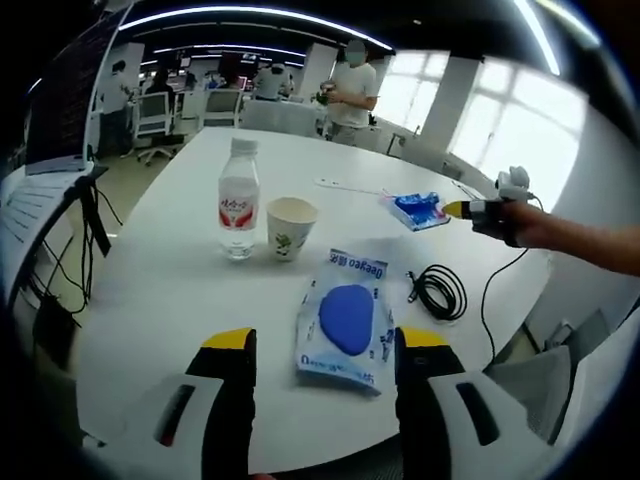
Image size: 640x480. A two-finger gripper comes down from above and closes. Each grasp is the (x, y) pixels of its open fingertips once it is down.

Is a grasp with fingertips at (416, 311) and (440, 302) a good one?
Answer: Yes

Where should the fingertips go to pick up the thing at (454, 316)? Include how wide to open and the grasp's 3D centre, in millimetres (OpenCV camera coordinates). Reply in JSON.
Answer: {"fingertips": [[440, 327], [441, 303]], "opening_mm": 58, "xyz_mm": [201, 133, 315]}

